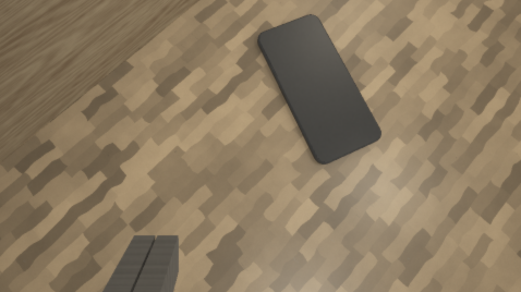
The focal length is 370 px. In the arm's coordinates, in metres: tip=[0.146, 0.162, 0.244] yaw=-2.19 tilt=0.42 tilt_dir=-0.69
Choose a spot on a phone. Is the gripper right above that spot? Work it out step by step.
Phone: at (318, 88)
Where the gripper would land: (200, 227)
Error right in the picture ≈ 0.118 m
Error up in the picture ≈ 0.138 m
Picture right, in the arm's axes = (cos(yaw), sin(yaw)) = (cos(-2.19), sin(-2.19)) = (-0.580, -0.814)
Picture up, in the arm's axes = (-sin(yaw), cos(yaw)) = (0.814, -0.580)
Move = error right × picture right + error up × picture up = 0.118 × (-0.580, -0.814) + 0.138 × (0.814, -0.580) = (0.044, -0.176) m
New position = tip + move = (0.146, 0.162) + (0.044, -0.176) = (0.190, -0.014) m
Distance to move = √(0.044² + (-0.176)²) = 0.181 m
Lined up (within 0.02 m)? 0.181 ≥ 0.02, so no
